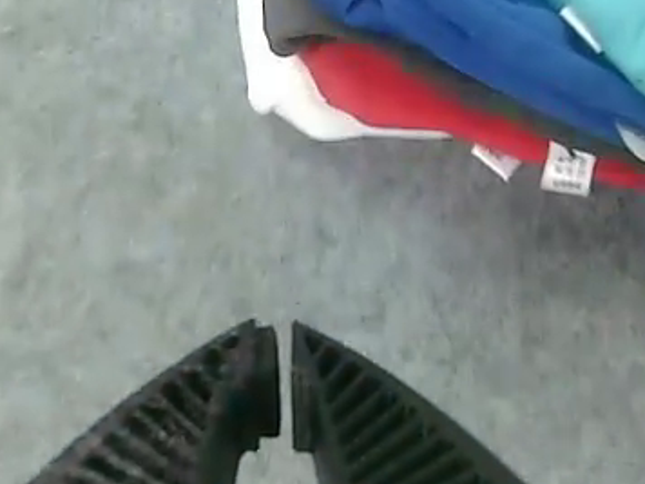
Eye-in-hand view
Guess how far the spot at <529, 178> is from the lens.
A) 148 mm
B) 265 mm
B
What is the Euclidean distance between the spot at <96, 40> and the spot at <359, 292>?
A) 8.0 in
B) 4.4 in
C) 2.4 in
B
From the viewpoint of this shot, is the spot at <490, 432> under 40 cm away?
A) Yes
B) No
A
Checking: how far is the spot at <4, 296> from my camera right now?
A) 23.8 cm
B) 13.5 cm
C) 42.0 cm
A
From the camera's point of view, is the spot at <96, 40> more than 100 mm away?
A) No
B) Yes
B
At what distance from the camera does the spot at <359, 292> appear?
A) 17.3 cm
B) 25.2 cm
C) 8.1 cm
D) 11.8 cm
B
